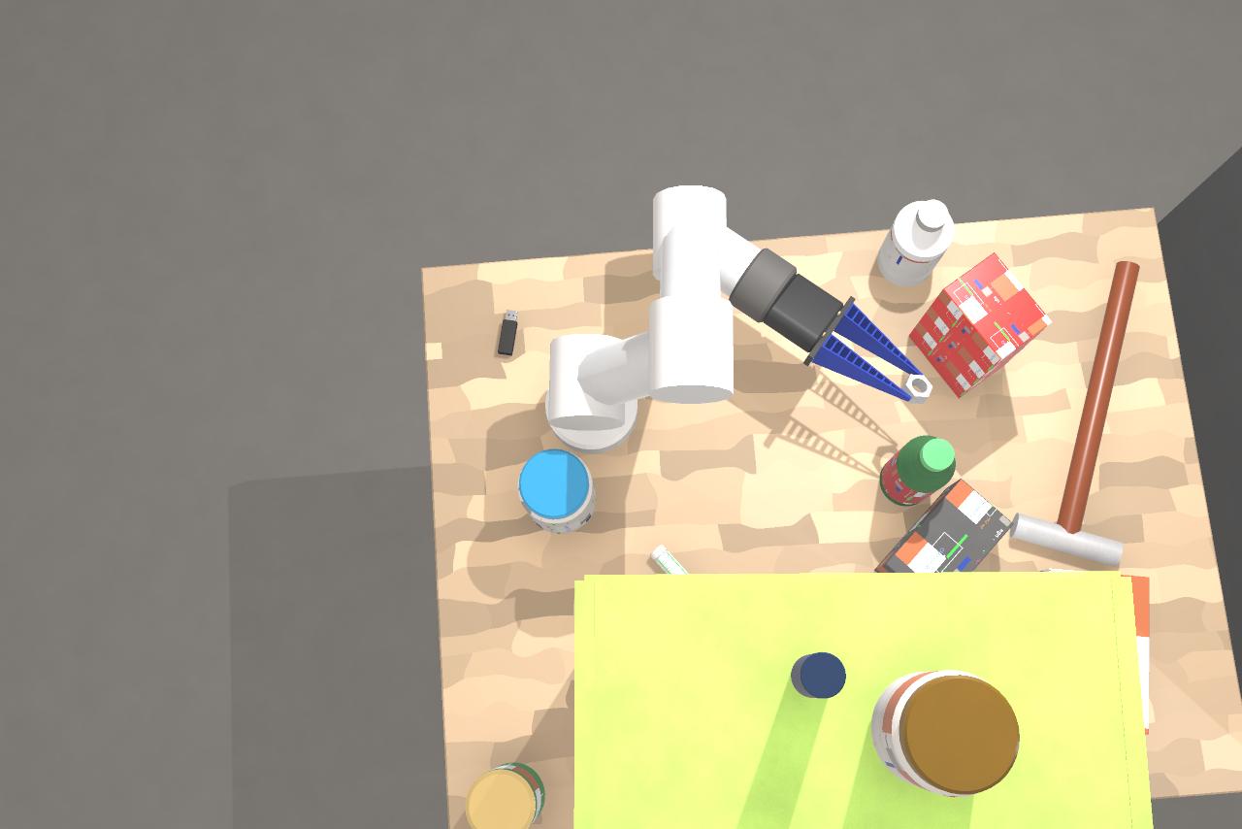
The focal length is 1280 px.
1. Given 2 ft, is the box at (x=949, y=535) nearer the camera than that? Write 1 for yes and 0 for no.
0
2. Say which is nearer to the lens: the spot at (x=671, y=709) or the bottle at (x=915, y=243).
The spot at (x=671, y=709)
3. Figure out whether the spot at (x=344, y=165) or the spot at (x=584, y=514) is nearer the camera.
The spot at (x=584, y=514)
4. The spot at (x=334, y=24) further away than the spot at (x=1131, y=570)? Write 1 for yes and 0 for no.
1
5. Camera distance of the spot at (x=938, y=220)?
4.2 ft
6. Tell me the distance from the viewpoint to the spot at (x=938, y=467).
4.0 ft
